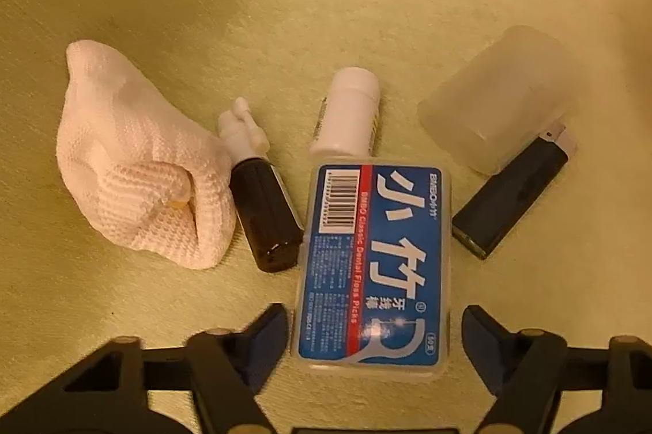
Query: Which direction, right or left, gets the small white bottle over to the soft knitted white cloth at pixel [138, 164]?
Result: Left.
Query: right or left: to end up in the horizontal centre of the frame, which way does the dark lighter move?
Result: Left.
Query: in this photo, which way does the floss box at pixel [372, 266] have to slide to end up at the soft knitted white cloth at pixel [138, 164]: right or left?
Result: Left.
